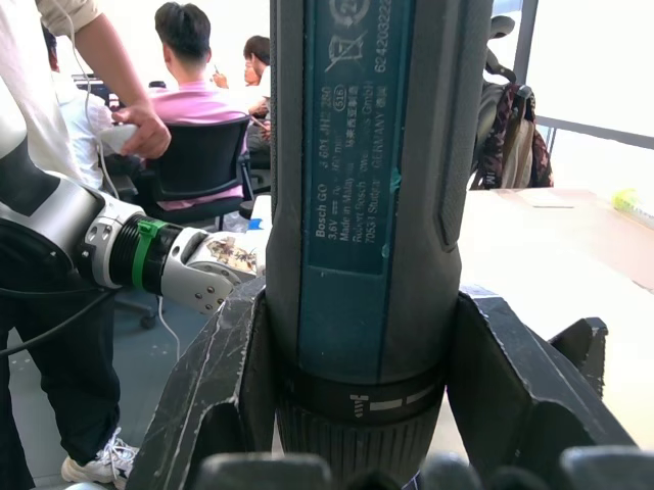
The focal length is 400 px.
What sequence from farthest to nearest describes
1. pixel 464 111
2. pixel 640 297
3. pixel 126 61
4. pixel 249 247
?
pixel 126 61 → pixel 640 297 → pixel 249 247 → pixel 464 111

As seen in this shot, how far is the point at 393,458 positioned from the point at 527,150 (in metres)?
0.964

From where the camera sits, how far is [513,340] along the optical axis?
0.209 ft

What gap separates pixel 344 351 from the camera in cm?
7.0

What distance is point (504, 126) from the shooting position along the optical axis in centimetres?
88.9

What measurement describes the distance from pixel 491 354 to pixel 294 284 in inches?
1.35

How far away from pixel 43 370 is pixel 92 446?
21.7 cm

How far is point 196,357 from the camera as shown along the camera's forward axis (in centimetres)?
6.4

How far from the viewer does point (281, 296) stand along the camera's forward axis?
72mm

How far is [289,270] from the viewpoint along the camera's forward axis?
0.069 m

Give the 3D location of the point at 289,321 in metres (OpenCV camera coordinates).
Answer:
(-0.006, 0.014, 0.073)

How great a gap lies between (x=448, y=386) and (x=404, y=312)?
27 millimetres

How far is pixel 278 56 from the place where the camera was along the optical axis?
0.203ft

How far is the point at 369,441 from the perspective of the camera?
77 millimetres

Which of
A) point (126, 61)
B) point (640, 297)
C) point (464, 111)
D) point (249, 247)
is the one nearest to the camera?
point (464, 111)

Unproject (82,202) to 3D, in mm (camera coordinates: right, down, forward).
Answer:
(-171, -28, 280)

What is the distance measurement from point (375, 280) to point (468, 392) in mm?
29

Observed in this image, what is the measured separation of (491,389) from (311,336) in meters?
0.031

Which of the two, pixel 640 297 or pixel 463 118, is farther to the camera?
pixel 640 297

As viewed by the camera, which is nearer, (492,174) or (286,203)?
(286,203)

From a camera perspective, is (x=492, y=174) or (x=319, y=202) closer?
(x=319, y=202)

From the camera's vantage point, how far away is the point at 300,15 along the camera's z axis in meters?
0.059

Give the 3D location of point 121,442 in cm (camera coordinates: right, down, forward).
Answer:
(-49.0, 48.1, 95.5)
